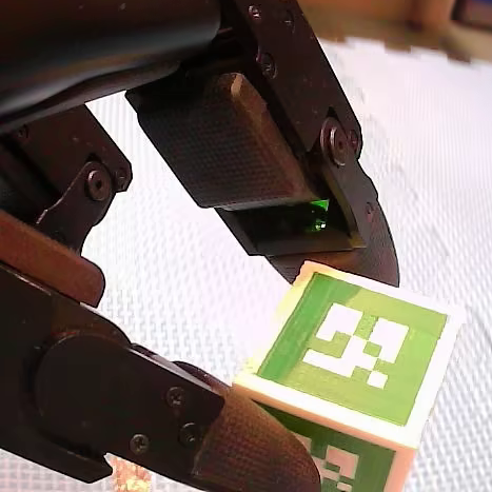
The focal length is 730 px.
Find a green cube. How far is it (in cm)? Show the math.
Pixel: (350, 368)
Edge pixels: (261, 351), (429, 413)
Apparent span = √((429 - 261)² + (413 - 351)²) = 179 px
Actual span ≈ 3.0 cm
Depth = focal length × actual span / apparent span = 730 × 3.0 / 179 = 12.2 cm
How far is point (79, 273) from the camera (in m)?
0.088
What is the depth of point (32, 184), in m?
0.117
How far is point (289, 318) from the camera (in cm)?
12.6
